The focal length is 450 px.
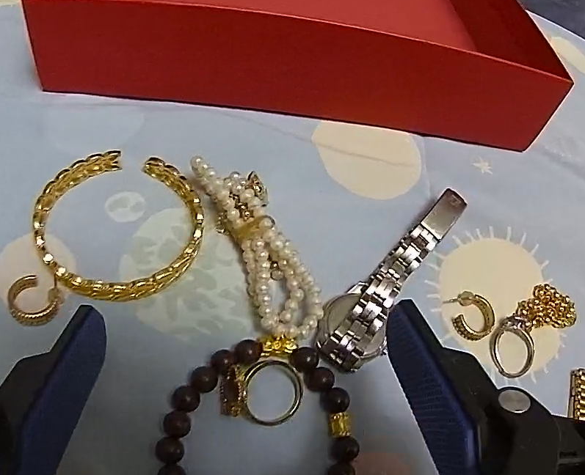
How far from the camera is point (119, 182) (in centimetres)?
15.8

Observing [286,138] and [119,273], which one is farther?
[286,138]

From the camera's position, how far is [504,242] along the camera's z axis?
0.602ft

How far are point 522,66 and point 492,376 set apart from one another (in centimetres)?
12.6

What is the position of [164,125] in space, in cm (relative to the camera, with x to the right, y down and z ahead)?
(-5.2, -4.5, 17.5)

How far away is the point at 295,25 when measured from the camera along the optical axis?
0.151m

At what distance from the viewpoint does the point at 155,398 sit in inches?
4.85

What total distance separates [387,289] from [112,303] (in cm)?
9.1

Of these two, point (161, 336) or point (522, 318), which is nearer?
point (161, 336)

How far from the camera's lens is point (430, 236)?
0.169 metres

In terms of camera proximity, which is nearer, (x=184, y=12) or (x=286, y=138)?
(x=184, y=12)

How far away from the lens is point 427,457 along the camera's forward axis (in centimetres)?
13.1

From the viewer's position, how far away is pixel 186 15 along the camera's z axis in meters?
0.146

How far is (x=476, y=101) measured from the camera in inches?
7.23

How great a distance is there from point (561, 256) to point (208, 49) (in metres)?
0.181

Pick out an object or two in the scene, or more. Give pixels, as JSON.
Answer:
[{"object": "pearl bracelet", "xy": [269, 260]}]

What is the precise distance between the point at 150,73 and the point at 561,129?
0.235m

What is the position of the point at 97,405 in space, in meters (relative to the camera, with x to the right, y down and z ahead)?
(-0.055, 0.050, 0.118)
